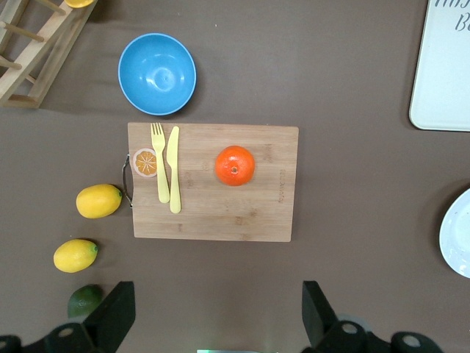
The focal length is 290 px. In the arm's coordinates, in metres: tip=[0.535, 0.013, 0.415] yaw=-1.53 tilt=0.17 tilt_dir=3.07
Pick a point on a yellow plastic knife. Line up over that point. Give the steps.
Yellow plastic knife: at (172, 150)
Spot straight below the gripper: (235, 165)
Gap right in the image: about -0.122 m
Gap up in the image: about 0.020 m
Image right, in the arm's axes = (cos(yaw), sin(yaw)) = (cos(-1.53), sin(-1.53)) = (0.041, -0.999)
Image up, in the arm's axes = (-sin(yaw), cos(yaw)) = (0.999, 0.041)
Move = gap right * image right + gap up * image up = -0.122 * (0.041, -0.999) + 0.020 * (0.999, 0.041) = (0.015, 0.123) m
New position = tip + move = (0.535, 0.013) + (0.015, 0.123) = (0.550, 0.136) m
Length of the move = sqrt(0.015^2 + 0.123^2) = 0.124 m
Lined up already (within 0.02 m)? 0.124 >= 0.02, so no
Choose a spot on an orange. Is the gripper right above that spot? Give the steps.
Orange: at (236, 161)
Spot straight below the gripper: (235, 165)
Gap right in the image: about 0.002 m
Gap up in the image: about 0.006 m
Image right, in the arm's axes = (cos(yaw), sin(yaw)) = (cos(-1.53), sin(-1.53)) = (0.041, -0.999)
Image up, in the arm's axes = (-sin(yaw), cos(yaw)) = (0.999, 0.041)
Move = gap right * image right + gap up * image up = 0.002 * (0.041, -0.999) + 0.006 * (0.999, 0.041) = (0.006, -0.002) m
New position = tip + move = (0.535, 0.013) + (0.006, -0.002) = (0.541, 0.011) m
Length of the move = sqrt(0.006^2 + (-0.002)^2) = 0.006 m
Lined up (within 0.02 m)? 0.006 < 0.02, so yes
